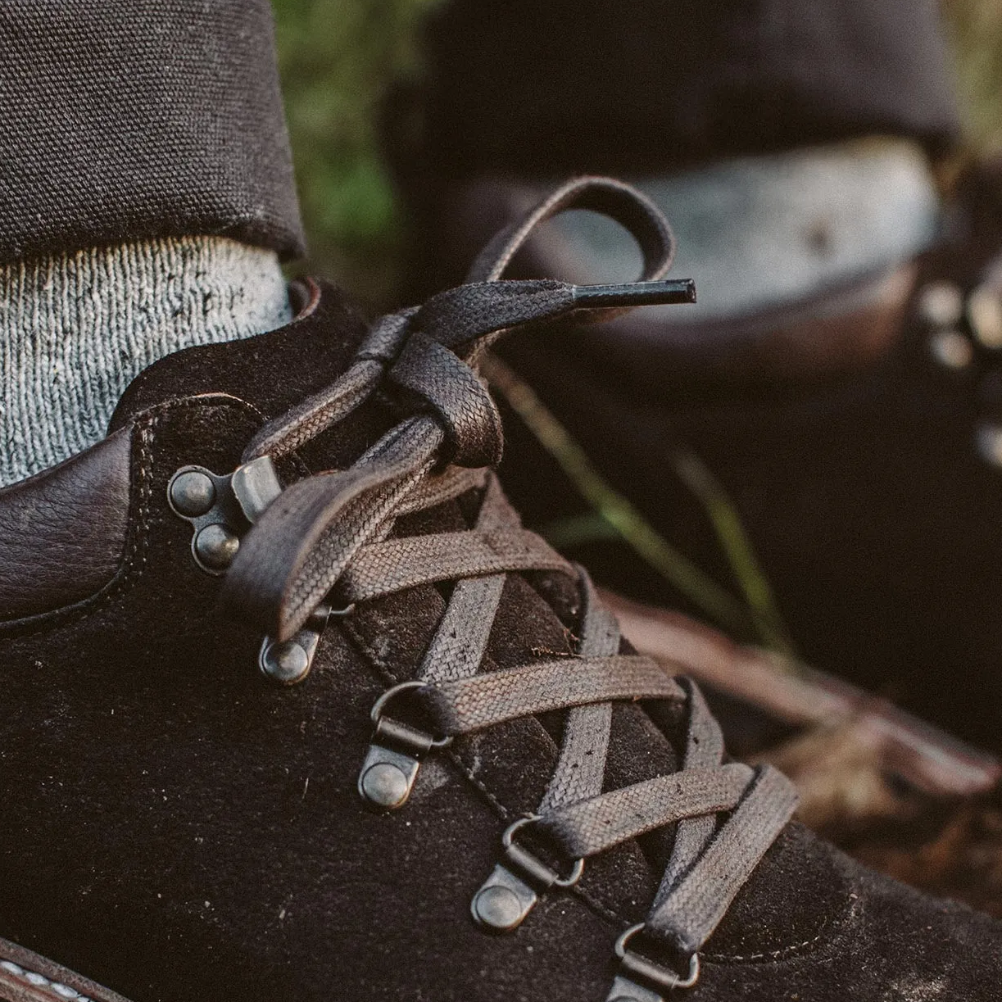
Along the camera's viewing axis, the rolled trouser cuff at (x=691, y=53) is 51 centimeters out.
